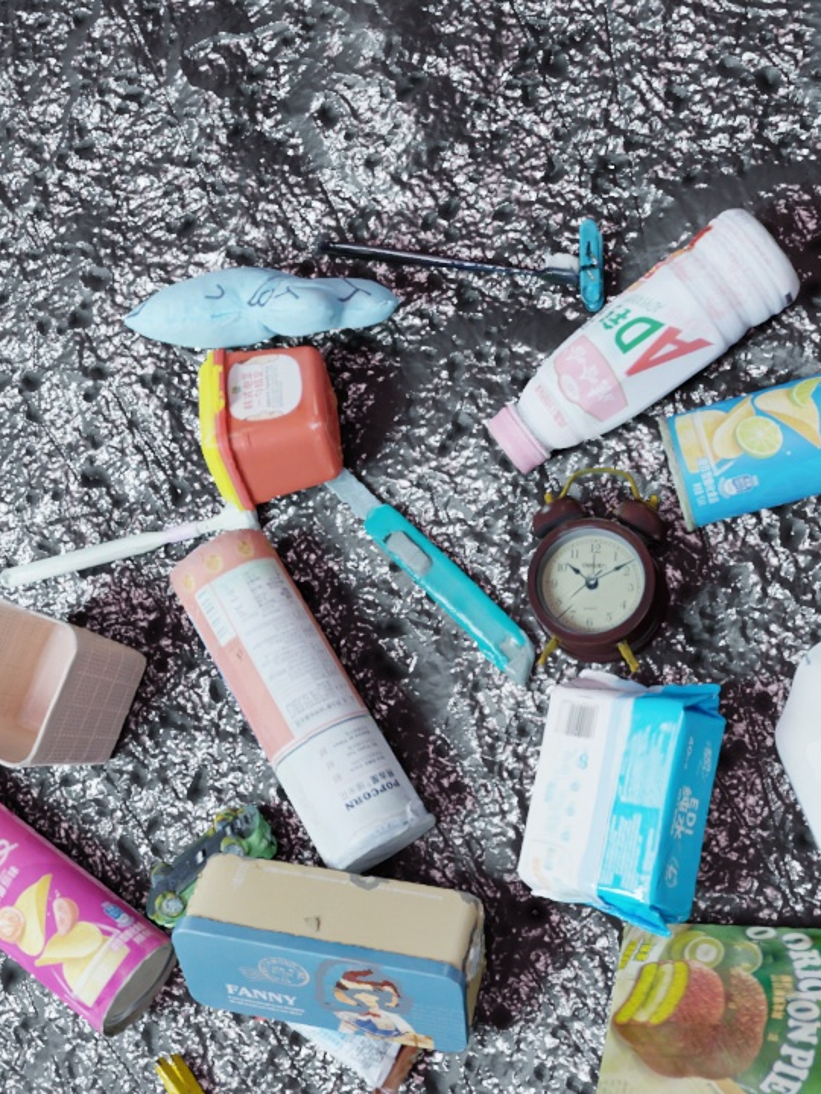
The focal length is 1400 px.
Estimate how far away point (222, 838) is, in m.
0.840
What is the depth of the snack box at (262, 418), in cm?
87.9
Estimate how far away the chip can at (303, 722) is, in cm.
85.0
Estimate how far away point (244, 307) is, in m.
0.869
